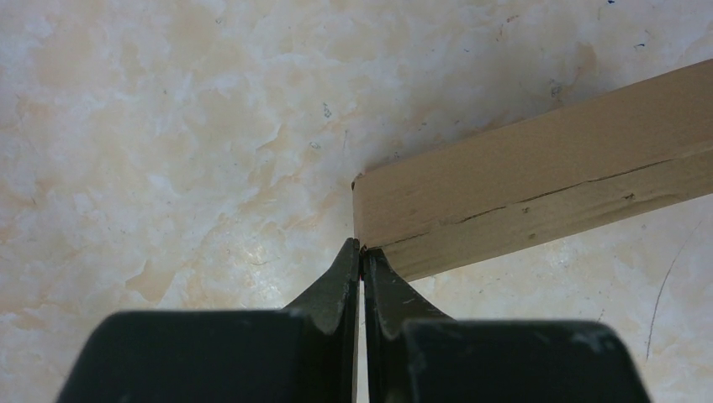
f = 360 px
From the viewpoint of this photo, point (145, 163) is 27 centimeters away.
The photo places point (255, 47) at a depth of 25 centimeters.
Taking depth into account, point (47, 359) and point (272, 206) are 23 centimeters apart.
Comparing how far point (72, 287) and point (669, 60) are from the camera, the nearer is point (669, 60).
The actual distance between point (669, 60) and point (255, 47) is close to 27 centimeters.
